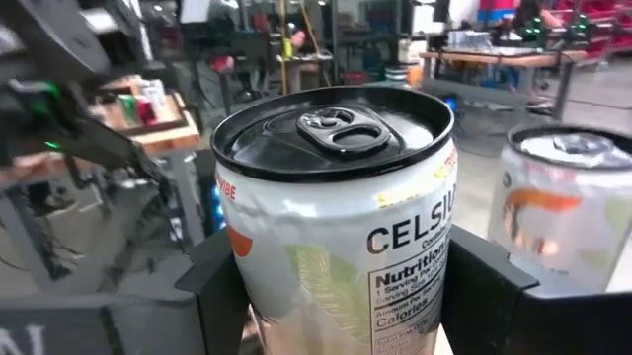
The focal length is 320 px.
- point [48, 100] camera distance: 0.268 metres
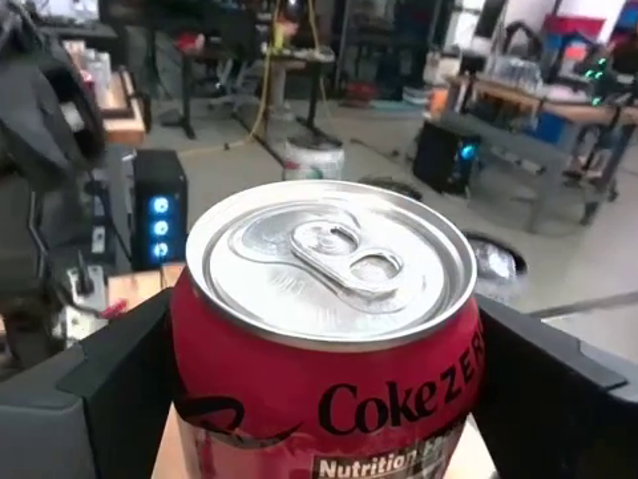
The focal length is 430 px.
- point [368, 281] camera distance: 0.071 metres
